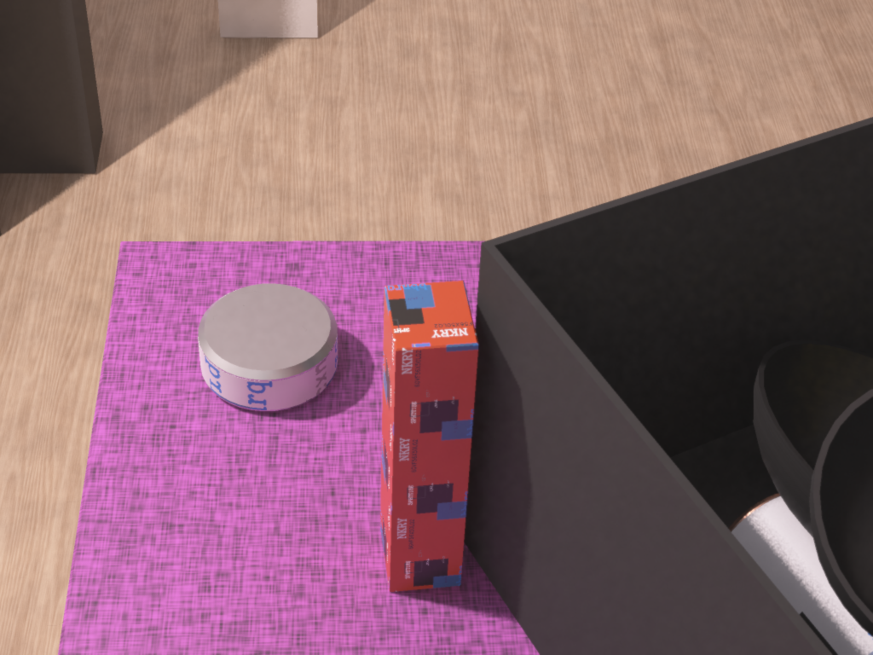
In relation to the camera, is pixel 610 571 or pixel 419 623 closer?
pixel 610 571

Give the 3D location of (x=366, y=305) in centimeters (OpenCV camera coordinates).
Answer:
(-4.6, -1.4, 104.5)

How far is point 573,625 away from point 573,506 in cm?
7.9

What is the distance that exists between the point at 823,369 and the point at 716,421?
0.08 meters

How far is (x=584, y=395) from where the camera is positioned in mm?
707

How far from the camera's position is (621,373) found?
2.867 feet

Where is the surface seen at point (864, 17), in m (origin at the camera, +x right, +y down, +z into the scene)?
(0.713, -0.515, 2.660)

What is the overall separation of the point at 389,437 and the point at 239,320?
0.661 feet

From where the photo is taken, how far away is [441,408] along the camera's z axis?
78.1 centimetres

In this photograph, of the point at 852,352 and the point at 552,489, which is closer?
the point at 552,489

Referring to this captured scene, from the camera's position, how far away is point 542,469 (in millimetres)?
774

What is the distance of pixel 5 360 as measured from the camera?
6.608ft

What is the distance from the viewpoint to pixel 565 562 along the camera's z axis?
0.78 m

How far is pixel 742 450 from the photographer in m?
0.96

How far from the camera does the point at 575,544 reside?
30.13 inches

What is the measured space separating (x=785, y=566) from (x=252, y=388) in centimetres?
33.0

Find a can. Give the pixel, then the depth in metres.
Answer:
[268, 347], 0.964 metres

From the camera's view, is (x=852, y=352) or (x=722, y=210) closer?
(x=722, y=210)
